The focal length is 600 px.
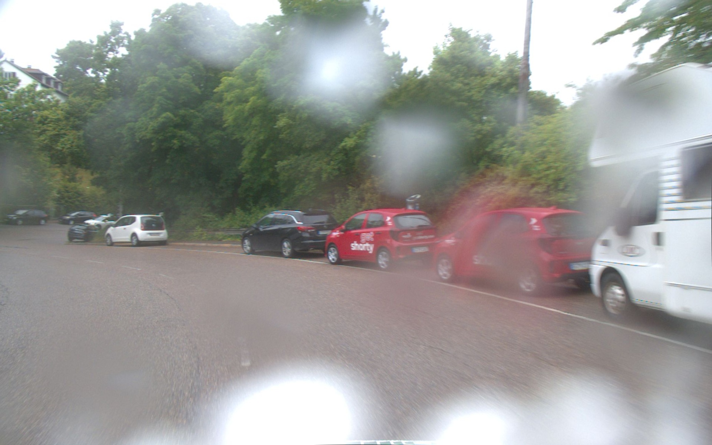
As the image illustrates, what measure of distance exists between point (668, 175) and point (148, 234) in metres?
25.6

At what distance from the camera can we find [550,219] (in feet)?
34.4

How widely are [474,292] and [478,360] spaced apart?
4.69 metres

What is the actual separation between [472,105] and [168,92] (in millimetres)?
17350

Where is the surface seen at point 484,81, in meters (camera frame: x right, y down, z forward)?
(3.92, -4.16, 19.09)

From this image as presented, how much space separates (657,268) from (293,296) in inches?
244

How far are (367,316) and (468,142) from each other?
1198cm

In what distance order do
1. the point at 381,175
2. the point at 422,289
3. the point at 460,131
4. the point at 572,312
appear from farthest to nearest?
the point at 381,175 → the point at 460,131 → the point at 422,289 → the point at 572,312

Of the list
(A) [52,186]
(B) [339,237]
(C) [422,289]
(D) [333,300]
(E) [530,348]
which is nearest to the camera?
(E) [530,348]

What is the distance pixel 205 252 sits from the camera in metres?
22.2

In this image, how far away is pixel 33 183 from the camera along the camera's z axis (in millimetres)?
66667

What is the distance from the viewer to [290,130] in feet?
83.6

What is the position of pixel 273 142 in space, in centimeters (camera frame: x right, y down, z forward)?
(-433, -356, 2947)

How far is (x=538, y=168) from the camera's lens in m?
15.1

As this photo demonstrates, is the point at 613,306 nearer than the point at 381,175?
Yes

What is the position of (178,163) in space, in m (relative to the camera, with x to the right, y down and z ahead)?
(-9.63, -2.79, 31.53)

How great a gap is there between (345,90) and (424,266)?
485 inches

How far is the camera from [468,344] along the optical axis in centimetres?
705

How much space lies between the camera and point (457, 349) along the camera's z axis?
268 inches

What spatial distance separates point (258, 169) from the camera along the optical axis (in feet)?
98.8

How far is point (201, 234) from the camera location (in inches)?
1216

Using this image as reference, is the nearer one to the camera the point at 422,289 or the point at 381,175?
the point at 422,289

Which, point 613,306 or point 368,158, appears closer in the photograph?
point 613,306
